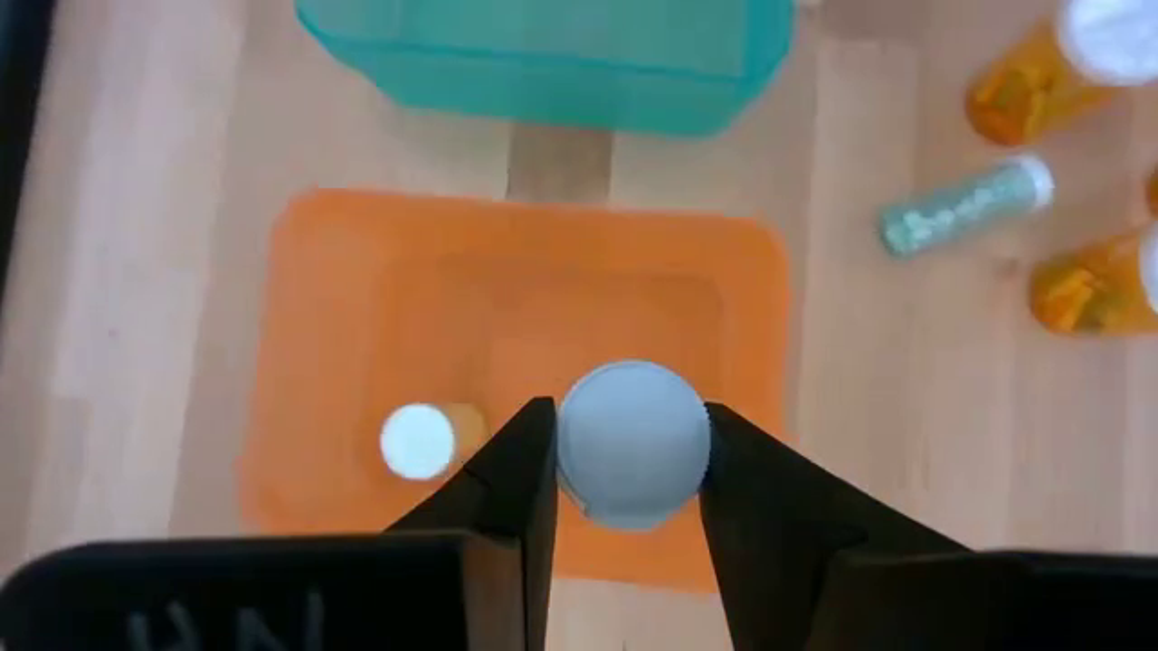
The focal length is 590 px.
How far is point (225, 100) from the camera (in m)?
0.290
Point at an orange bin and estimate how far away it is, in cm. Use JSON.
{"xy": [447, 299], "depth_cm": 27.3}
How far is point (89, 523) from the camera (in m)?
0.272
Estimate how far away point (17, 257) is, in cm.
28.7
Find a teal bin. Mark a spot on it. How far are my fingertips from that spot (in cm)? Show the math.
Where the fingertips would meet: at (638, 433), depth ~ 11.0 cm
Teal bin: at (549, 62), depth ~ 21.7 cm
Forward = object depth - fingertip depth = 21.7 - 11.0 = 10.7 cm
Right of the fingertips ~ -2.3 cm
Down from the fingertips ~ -11.9 cm
Straight-line distance = sqrt(forward**2 + right**2 + down**2) = sqrt(10.7**2 + (-2.3)**2 + (-11.9)**2) = 16.2 cm
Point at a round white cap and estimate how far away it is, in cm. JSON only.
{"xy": [1119, 44], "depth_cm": 20.5}
